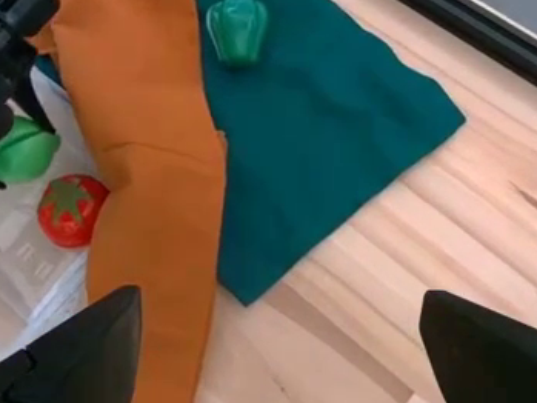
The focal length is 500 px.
- Which way is the teal cloth at pixel (336, 114) from the gripper, left or right?
= right
- Which way is the orange cloth at pixel (153, 176) from the gripper, left or right?
= left
- Up-down offset from the TCP line to the dark green pepper, per the wrist camera? I need it in cm. No need to be exact. Leave out the unit. Count up as positive.
= +6
- Still short of the orange cloth at pixel (153, 176) after the jaws advance 13 cm straight ahead? (Y/N)
= Y
- If the gripper moves 70 cm in the direction it points, is it still short of the dark green pepper, or not? (Y/N)
= N
- How far ahead along the tool axis is the teal cloth at pixel (336, 114) from the TCP? I need it in cm. No need to be exact. Leave out the unit.
= 31
